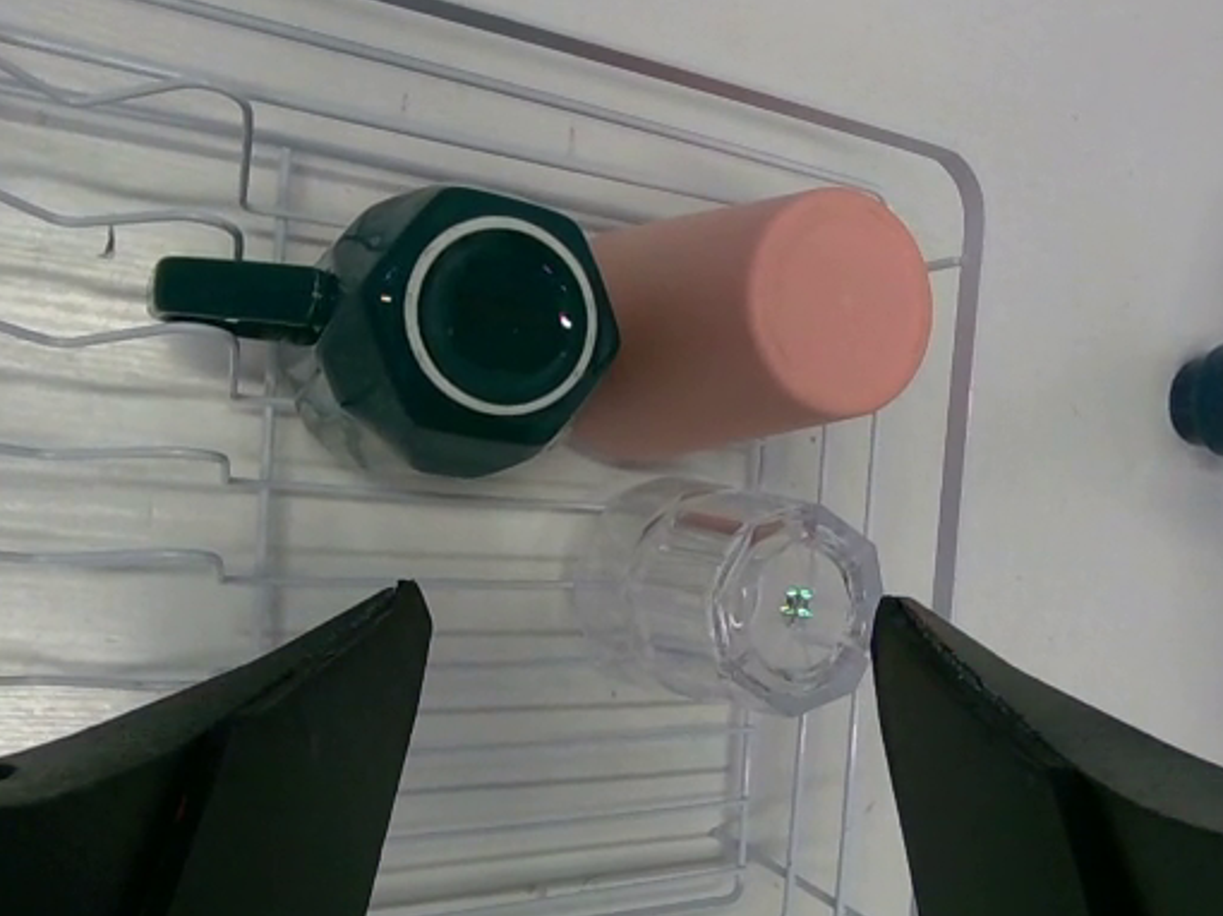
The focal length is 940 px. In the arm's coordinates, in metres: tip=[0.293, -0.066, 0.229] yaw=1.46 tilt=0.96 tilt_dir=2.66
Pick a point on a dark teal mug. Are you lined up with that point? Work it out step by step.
Dark teal mug: pixel (452, 332)
Going straight down, the gripper lands at: (394, 540)
Error right in the picture ~ -0.013 m (measured in the arm's xy plane; from this camera angle, the point appears right of the landing spot)
Error up in the picture ~ 0.055 m
Picture right, in the arm's axes = (cos(yaw), sin(yaw)) = (cos(1.46), sin(1.46)) = (0.111, 0.994)
Picture up, in the arm's axes = (-sin(yaw), cos(yaw)) = (-0.994, 0.111)
Move = error right * picture right + error up * picture up = -0.013 * (0.111, 0.994) + 0.055 * (-0.994, 0.111) = (-0.056, -0.007) m
Goal = tip + move = (0.293, -0.066) + (-0.056, -0.007) = (0.237, -0.073) m
Distance to move = sqrt((-0.056)**2 + (-0.007)**2) = 0.056 m
Lined up (within 0.02 m)? 0.056 >= 0.02, so no
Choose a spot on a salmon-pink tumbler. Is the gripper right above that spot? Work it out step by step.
Salmon-pink tumbler: pixel (775, 315)
Going straight down, the gripper lands at: (394, 540)
Error right in the picture ~ 0.064 m
Error up in the picture ~ 0.064 m
Picture right, in the arm's axes = (cos(yaw), sin(yaw)) = (cos(1.46), sin(1.46)) = (0.111, 0.994)
Picture up, in the arm's axes = (-sin(yaw), cos(yaw)) = (-0.994, 0.111)
Move = error right * picture right + error up * picture up = 0.064 * (0.111, 0.994) + 0.064 * (-0.994, 0.111) = (-0.057, 0.071) m
Goal = tip + move = (0.293, -0.066) + (-0.057, 0.071) = (0.236, 0.005) m
Distance to move = sqrt((-0.057)**2 + 0.071**2) = 0.091 m
Lined up (within 0.02 m)? 0.091 >= 0.02, so no
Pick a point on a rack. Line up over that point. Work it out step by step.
Rack: pixel (178, 87)
Going straight down, the gripper lands at: (394, 540)
Error right in the picture ~ -0.073 m
Error up in the picture ~ 0.149 m
Picture right, in the arm's axes = (cos(yaw), sin(yaw)) = (cos(1.46), sin(1.46)) = (0.111, 0.994)
Picture up, in the arm's axes = (-sin(yaw), cos(yaw)) = (-0.994, 0.111)
Move = error right * picture right + error up * picture up = -0.073 * (0.111, 0.994) + 0.149 * (-0.994, 0.111) = (-0.156, -0.056) m
Goal = tip + move = (0.293, -0.066) + (-0.156, -0.056) = (0.137, -0.122) m
Distance to move = sqrt((-0.156)**2 + (-0.056)**2) = 0.166 m
Lined up to begin with (within 0.02 m)? 0.166 >= 0.02, so no
